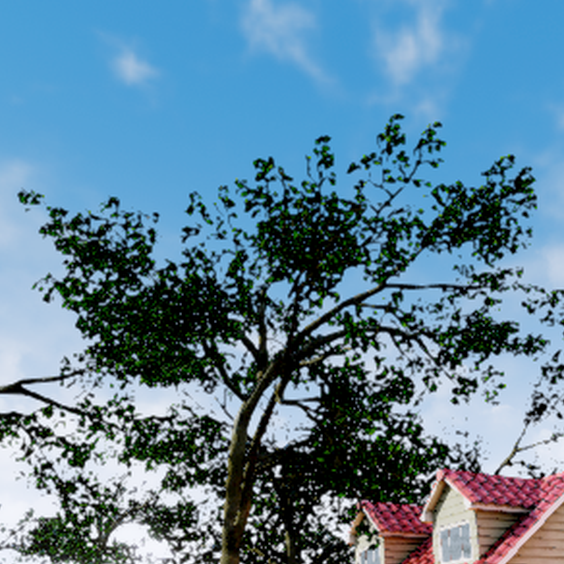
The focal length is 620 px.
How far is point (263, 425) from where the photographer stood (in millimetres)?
27556

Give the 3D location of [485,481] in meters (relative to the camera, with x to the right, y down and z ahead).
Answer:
(6.07, 5.98, 17.01)

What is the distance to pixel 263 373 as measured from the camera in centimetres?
3434

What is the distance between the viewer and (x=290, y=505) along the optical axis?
36.7m

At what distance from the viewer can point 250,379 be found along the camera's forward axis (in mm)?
42098

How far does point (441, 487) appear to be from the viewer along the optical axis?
1727cm

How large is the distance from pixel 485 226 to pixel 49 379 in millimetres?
25447

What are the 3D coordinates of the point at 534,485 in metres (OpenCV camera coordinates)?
(7.90, 6.41, 17.66)

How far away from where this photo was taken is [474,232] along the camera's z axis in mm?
34029

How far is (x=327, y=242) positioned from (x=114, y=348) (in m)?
9.18

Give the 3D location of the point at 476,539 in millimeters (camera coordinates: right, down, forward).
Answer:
(5282, 7062, 15396)

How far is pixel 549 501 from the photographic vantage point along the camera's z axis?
16.1 m

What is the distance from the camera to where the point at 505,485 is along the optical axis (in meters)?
17.3

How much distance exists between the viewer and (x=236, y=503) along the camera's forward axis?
2910 cm
